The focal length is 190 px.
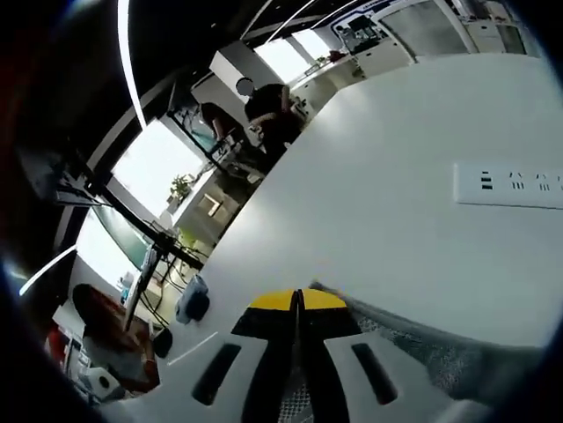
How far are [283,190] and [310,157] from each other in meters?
0.100

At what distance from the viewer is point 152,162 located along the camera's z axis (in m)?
3.198

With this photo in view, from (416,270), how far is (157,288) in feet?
15.193

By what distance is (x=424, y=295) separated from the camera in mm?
105

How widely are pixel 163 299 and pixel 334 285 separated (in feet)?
13.710

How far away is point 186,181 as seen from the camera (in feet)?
8.427

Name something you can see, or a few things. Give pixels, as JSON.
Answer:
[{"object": "white power strip", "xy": [514, 183]}]

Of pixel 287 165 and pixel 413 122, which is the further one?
pixel 287 165

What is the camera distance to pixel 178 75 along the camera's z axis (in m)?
2.523

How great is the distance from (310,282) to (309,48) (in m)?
6.330

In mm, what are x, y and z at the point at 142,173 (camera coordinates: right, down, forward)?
(-3320, -710, 3087)

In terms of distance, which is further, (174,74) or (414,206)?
(174,74)

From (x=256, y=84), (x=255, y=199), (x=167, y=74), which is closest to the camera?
(x=255, y=199)

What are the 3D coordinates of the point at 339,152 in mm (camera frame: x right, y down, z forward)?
(90, -101, 337)

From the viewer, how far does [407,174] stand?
0.193m

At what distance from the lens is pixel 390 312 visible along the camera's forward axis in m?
0.116

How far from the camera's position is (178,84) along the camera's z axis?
1078 mm

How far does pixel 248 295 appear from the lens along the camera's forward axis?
0.240 m
